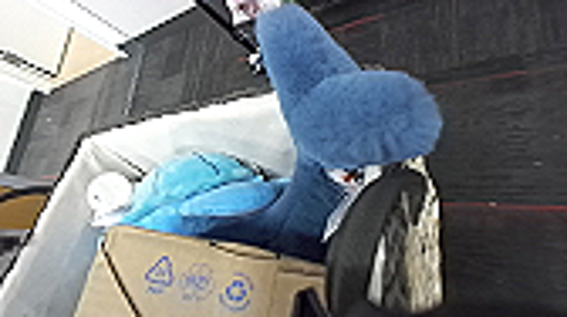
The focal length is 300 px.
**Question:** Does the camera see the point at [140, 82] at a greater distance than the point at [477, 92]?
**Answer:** yes

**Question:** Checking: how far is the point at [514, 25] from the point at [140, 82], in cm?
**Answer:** 175.1 cm

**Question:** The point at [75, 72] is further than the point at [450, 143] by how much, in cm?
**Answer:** 164.0 cm

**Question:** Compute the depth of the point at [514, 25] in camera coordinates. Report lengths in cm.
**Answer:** 73.8 cm

